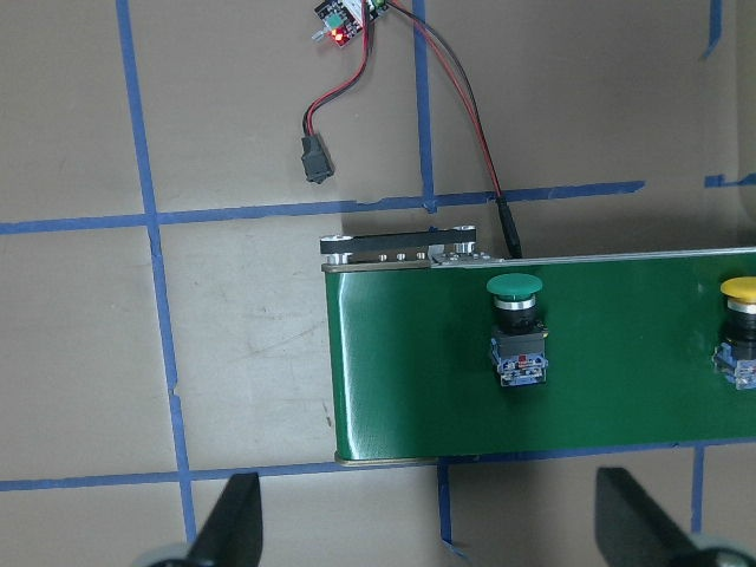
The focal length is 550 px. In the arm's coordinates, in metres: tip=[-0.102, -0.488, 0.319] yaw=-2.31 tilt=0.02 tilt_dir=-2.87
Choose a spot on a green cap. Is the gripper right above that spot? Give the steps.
Green cap: pixel (510, 286)
Going straight down, the gripper lands at: (394, 320)
Error right in the image ~ 0.083 m
Error up in the image ~ 0.026 m
Image right, in the arm's axes = (cos(yaw), sin(yaw)) = (cos(-2.31), sin(-2.31)) = (-0.674, -0.739)
Image up, in the arm's axes = (-sin(yaw), cos(yaw)) = (0.739, -0.674)
Move = error right * image right + error up * image up = 0.083 * (-0.674, -0.739) + 0.026 * (0.739, -0.674) = (-0.037, -0.079) m
Goal = tip + move = (-0.102, -0.488) + (-0.037, -0.079) = (-0.139, -0.567) m
Length of the move = sqrt((-0.037)**2 + (-0.079)**2) = 0.087 m
Lined up (within 0.02 m)? 0.087 >= 0.02, so no
